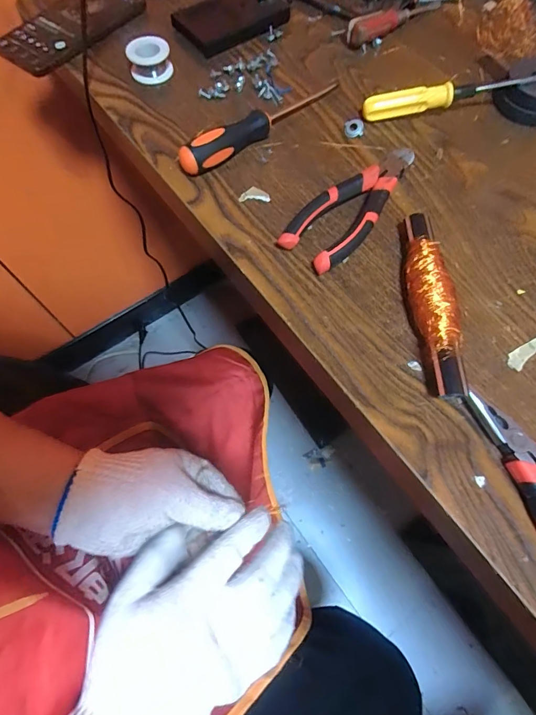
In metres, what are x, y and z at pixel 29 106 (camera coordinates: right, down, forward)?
(-0.361, -0.380, 0.598)

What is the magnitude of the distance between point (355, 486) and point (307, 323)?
0.760 metres

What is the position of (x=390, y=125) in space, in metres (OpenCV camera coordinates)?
(0.120, -0.227, 0.387)

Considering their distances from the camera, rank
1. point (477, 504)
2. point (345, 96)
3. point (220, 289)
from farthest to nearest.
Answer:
point (220, 289) > point (345, 96) > point (477, 504)

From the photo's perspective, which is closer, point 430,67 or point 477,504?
point 477,504

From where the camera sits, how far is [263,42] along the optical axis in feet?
1.395

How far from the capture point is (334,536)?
3.008 feet

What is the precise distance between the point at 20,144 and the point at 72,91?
0.655 feet

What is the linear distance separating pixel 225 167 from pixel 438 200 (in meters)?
0.195

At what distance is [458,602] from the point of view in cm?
85.6

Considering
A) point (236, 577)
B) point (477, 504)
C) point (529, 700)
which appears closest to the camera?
point (477, 504)

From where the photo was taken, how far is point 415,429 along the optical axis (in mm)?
273

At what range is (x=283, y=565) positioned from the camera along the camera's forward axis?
1.016 ft

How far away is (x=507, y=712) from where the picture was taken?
2.596 feet

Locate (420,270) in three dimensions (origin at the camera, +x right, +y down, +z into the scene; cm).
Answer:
(11.4, -6.5, 29.5)

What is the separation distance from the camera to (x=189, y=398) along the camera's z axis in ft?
1.738

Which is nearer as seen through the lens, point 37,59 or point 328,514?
point 37,59

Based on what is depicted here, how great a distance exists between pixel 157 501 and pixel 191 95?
38.5 cm

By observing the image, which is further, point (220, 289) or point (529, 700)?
point (220, 289)

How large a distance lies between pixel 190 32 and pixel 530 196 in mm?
379

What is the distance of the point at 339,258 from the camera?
31.9 centimetres

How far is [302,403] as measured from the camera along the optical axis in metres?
1.022

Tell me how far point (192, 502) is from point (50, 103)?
0.612 m
